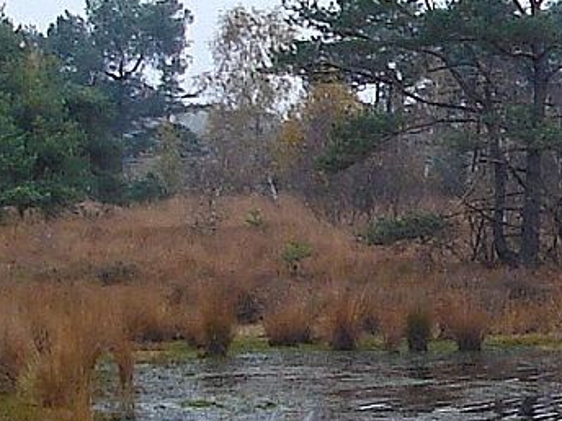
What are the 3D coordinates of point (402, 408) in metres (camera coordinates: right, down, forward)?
(0.84, 1.38, 12.72)

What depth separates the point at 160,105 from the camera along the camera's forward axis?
209 feet

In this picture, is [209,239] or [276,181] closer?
[209,239]

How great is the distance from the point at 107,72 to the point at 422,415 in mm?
52383

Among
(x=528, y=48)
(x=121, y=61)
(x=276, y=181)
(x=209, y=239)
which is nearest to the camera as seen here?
(x=528, y=48)

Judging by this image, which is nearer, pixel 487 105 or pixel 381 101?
pixel 487 105

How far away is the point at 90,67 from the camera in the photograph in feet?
206

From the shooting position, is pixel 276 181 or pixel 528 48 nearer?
pixel 528 48

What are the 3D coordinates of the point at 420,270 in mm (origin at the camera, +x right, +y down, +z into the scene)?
(1896, 820, 25116)

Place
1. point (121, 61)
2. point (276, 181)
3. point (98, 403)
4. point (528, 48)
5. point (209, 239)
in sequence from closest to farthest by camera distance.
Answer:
point (98, 403) → point (528, 48) → point (209, 239) → point (276, 181) → point (121, 61)

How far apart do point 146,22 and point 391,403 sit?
172ft

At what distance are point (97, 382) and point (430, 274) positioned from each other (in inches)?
424

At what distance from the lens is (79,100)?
43.8m

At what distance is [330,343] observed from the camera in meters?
17.4

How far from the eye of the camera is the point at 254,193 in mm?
53211

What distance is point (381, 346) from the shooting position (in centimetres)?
1740

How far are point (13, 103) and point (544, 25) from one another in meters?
18.6

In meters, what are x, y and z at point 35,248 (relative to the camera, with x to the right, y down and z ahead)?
(-3.61, 0.59, 29.65)

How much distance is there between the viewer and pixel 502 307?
19376 millimetres

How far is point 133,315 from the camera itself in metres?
18.2

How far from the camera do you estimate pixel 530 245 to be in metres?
25.3

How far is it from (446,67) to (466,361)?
29.3ft

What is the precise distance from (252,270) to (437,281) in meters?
3.41
